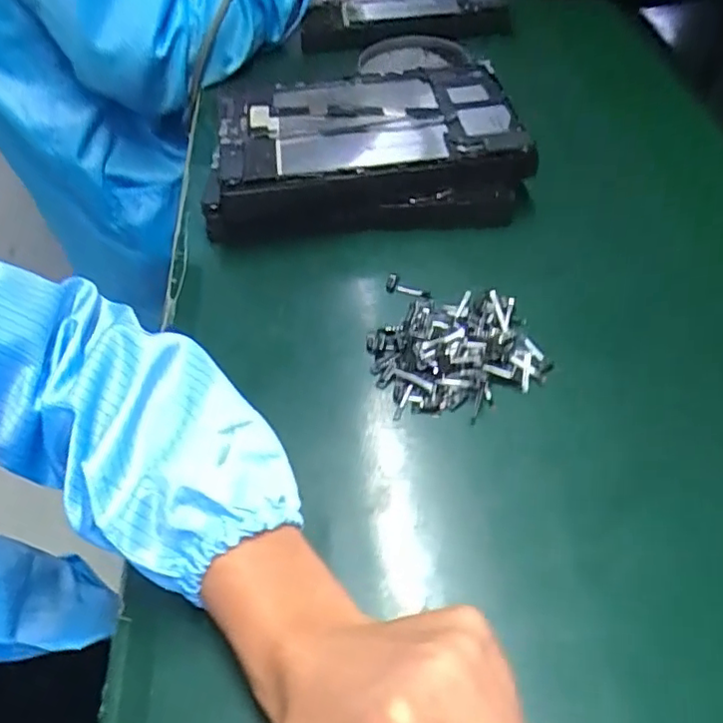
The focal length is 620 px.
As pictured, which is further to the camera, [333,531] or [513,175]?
[513,175]

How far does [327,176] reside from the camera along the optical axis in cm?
46.9

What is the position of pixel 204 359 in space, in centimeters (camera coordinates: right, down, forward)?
(-9.0, -0.1, 35.9)

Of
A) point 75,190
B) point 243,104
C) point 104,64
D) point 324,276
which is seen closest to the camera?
point 324,276

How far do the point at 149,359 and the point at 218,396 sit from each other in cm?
4.1

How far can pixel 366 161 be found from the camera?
47.3 cm

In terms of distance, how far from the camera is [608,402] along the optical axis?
375 millimetres

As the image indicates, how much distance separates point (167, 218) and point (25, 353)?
0.50m

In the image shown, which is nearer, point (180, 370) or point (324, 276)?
point (180, 370)

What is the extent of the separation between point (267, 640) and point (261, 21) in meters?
0.66

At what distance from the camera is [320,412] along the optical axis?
40.5 centimetres

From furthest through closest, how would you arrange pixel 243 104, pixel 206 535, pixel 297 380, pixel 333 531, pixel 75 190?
pixel 75 190 > pixel 243 104 > pixel 297 380 > pixel 333 531 > pixel 206 535

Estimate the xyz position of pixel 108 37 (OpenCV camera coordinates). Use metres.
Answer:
(-0.252, -0.322, 0.627)

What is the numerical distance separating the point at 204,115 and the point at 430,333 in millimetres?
425

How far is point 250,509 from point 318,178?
0.27 m

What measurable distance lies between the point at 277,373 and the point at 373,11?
56.1cm

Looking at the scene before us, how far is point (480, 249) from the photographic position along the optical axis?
0.51 metres

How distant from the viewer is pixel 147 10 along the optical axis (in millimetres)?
621

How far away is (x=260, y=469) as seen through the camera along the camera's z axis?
32.2 cm

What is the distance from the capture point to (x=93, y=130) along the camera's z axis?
711 millimetres

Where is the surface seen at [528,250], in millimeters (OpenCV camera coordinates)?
(134, -89, 502)

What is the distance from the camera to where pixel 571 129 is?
853 millimetres
